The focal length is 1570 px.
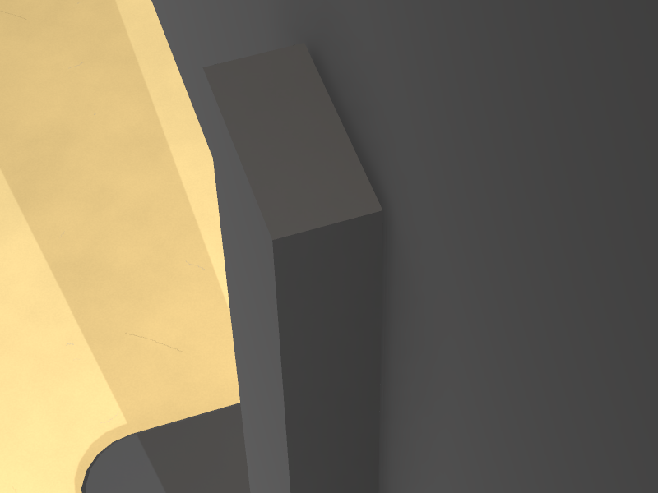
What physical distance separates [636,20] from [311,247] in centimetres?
15.9

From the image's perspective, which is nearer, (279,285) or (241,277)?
(279,285)

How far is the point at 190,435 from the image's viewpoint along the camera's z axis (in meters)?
0.62

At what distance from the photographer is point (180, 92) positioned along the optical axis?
752mm

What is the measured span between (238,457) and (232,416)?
0.02 meters

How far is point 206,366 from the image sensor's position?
25.69 inches

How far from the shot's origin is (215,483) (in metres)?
0.61

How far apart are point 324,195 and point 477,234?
0.225ft

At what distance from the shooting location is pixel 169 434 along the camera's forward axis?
620 millimetres

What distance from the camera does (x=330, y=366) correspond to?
37.8 centimetres

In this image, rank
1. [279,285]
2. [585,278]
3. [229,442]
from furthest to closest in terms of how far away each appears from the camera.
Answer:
[229,442]
[279,285]
[585,278]

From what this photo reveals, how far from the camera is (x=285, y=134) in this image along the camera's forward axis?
353mm

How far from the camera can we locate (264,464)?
46.0 centimetres

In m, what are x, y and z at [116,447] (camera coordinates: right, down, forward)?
(-0.084, 0.079, 0.617)

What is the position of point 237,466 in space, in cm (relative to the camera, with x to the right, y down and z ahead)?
(-3.6, 8.6, 61.1)

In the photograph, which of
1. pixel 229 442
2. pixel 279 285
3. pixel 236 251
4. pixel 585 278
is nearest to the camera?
pixel 585 278

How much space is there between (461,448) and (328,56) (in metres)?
0.09

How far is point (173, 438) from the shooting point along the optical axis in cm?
61.9

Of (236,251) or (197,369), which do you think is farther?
(197,369)

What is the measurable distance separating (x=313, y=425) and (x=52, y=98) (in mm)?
395

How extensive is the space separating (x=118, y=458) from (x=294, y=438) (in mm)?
231

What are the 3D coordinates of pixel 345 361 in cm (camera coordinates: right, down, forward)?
(0.4, 2.8, 37.9)

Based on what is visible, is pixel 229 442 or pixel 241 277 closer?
pixel 241 277
